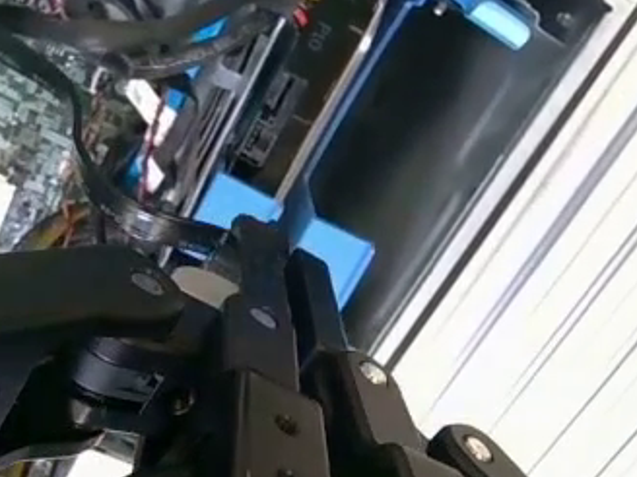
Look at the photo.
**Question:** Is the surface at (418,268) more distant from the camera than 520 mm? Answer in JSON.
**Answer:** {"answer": false}

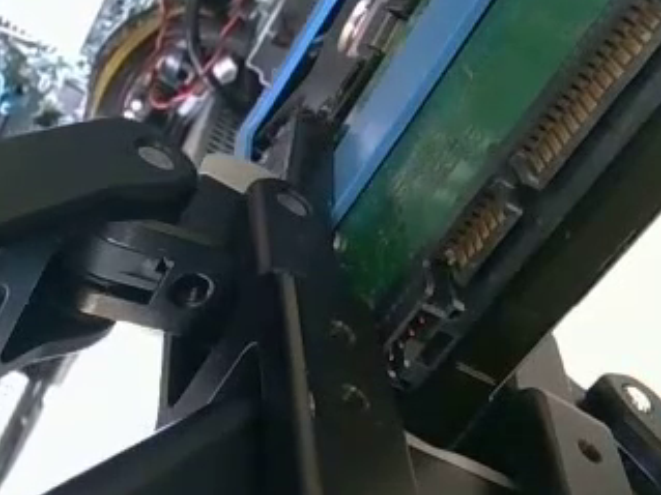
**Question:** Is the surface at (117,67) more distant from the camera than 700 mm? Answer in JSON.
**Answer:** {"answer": false}

